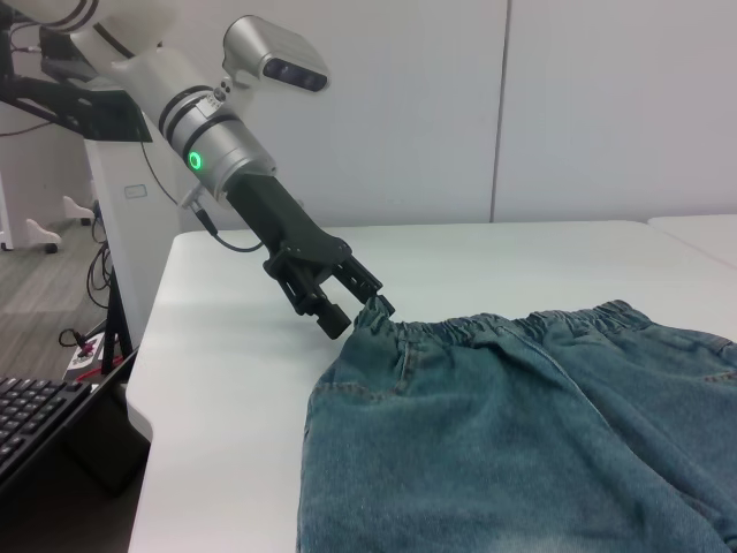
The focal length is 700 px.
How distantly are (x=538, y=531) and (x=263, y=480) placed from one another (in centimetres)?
15.1

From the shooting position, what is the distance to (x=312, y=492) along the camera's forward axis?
1.187ft

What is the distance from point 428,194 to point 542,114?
0.16m

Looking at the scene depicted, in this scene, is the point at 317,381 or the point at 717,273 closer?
the point at 317,381

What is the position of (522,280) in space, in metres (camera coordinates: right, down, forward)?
(0.145, 0.002, 0.691)

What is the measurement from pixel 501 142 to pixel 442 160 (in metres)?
0.07

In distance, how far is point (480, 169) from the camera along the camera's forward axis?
0.85 metres

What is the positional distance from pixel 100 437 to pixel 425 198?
0.45m

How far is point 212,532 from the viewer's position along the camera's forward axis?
35.7cm

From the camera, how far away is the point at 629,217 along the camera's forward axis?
90.3 cm

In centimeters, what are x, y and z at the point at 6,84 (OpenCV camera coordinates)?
(-69.1, -36.2, 131.6)

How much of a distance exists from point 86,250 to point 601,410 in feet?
8.52

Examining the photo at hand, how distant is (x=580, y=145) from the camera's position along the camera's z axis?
84.9 centimetres

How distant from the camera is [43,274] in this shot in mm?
2468

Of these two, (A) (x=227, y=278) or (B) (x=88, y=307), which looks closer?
(A) (x=227, y=278)

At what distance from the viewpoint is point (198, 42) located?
75.0 cm

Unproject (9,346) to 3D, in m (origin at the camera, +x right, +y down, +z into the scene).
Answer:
(-1.024, 0.190, 1.971)

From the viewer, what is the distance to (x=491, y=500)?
0.37 m

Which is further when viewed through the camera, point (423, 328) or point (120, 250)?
point (120, 250)

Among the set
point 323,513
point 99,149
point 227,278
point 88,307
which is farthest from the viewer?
point 88,307

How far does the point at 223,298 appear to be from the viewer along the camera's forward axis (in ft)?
2.09

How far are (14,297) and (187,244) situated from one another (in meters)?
1.78

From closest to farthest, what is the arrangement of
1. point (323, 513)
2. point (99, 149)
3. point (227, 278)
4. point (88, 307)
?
point (323, 513) → point (227, 278) → point (99, 149) → point (88, 307)
